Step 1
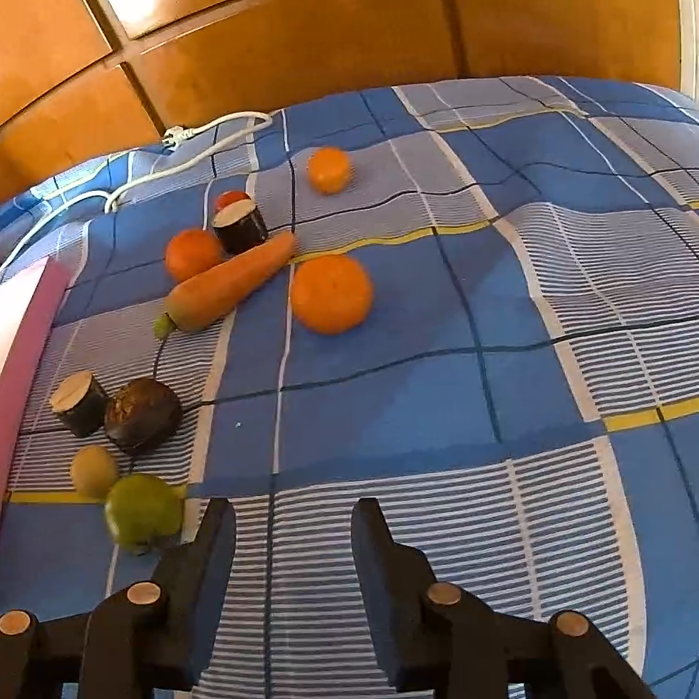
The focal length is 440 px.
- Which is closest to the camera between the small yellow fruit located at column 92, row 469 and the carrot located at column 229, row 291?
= small yellow fruit
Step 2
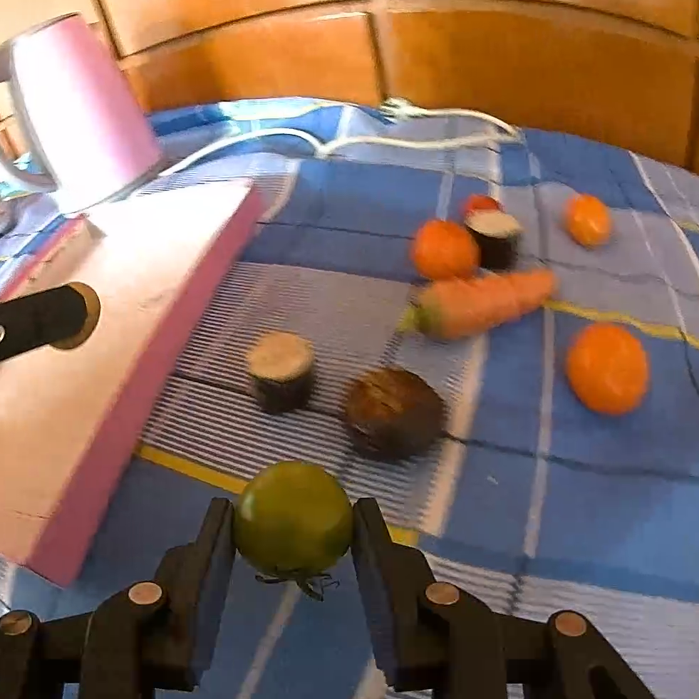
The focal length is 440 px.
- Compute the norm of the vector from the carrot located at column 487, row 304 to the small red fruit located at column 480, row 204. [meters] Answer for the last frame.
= 0.105
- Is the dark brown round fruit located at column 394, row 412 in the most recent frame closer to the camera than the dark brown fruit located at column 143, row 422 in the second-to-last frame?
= Yes
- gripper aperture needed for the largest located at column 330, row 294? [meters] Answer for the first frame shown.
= 0.041
